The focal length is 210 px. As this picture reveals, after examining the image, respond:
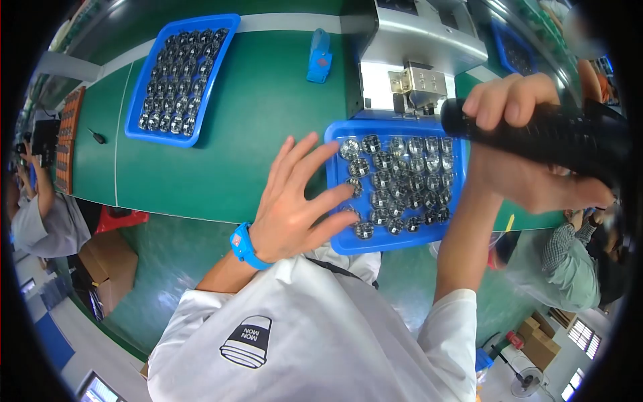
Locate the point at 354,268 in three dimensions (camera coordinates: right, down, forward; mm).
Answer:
(68, 155, 433)

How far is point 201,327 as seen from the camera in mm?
174

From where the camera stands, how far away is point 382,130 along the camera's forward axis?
250 millimetres

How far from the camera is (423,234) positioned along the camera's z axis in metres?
0.284

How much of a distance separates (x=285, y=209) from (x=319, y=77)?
0.175 metres

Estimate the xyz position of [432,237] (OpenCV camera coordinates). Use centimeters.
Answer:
(17.2, 6.2, 28.8)

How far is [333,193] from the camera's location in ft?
0.679

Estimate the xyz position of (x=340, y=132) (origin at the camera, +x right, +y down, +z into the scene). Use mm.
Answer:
(21, -80, 243)

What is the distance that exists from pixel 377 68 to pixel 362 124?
0.079 m

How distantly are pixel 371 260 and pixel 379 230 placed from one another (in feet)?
0.753

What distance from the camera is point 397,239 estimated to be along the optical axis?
0.281m

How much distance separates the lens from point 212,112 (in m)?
0.235

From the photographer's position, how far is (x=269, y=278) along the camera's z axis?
0.940ft

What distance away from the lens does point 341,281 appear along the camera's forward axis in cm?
35.3

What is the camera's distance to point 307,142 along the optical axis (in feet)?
0.692

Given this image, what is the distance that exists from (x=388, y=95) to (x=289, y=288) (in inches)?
11.08
